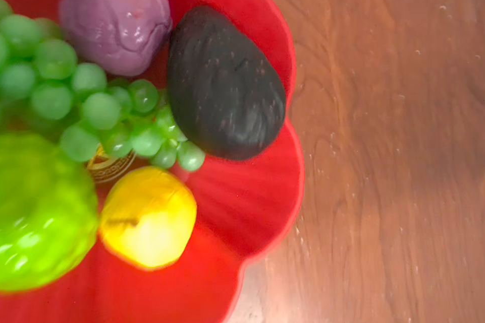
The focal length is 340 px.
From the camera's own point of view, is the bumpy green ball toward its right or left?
Left
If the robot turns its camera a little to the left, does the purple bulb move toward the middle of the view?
Yes
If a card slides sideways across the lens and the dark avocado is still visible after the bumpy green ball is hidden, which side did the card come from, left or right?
Left
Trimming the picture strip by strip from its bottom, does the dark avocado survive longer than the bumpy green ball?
Yes
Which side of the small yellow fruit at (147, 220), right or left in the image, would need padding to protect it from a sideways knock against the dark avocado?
Right
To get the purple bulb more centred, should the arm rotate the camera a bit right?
No
